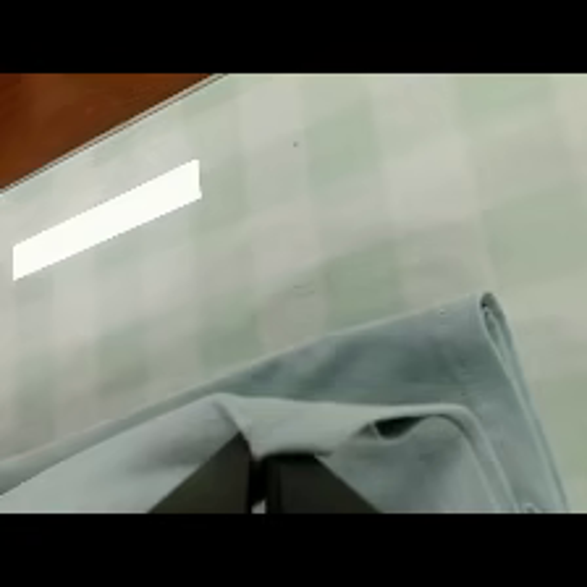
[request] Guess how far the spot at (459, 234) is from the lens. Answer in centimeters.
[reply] 26.6 cm.
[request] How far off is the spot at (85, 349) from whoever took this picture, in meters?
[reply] 0.379 m.
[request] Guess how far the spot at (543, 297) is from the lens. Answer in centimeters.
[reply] 24.2 cm.
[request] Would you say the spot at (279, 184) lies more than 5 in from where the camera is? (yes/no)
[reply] Yes.
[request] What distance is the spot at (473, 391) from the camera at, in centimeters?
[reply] 23.9 cm.
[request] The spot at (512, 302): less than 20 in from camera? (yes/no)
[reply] Yes.
